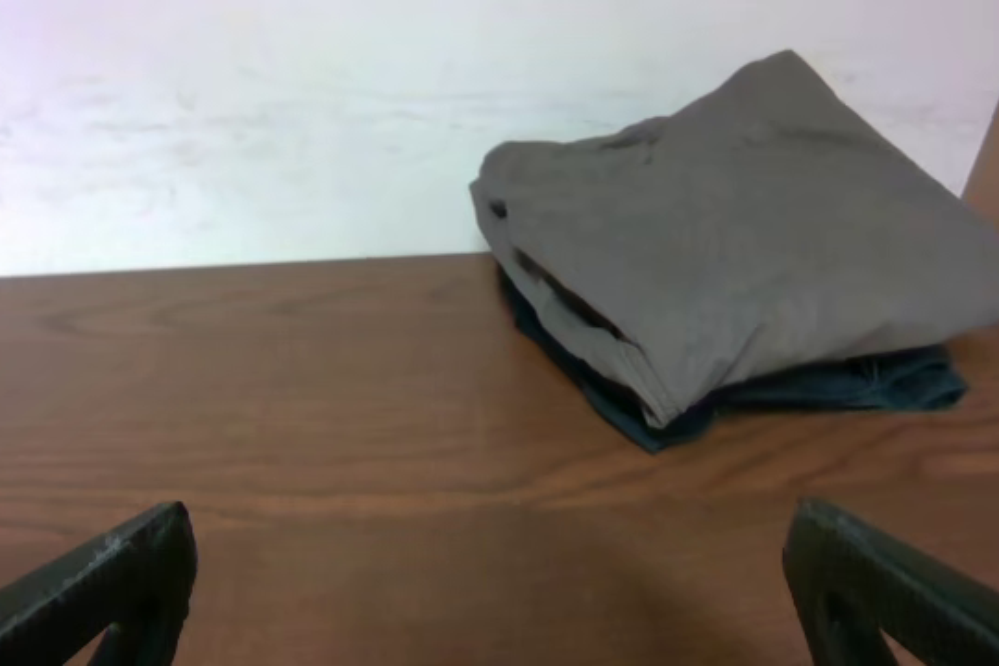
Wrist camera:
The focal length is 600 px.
L/R of the dark cloth at pixel 907,380 w.r.t. gripper: Right
lens-to-dark cloth at pixel 907,380 distance: 383 millimetres
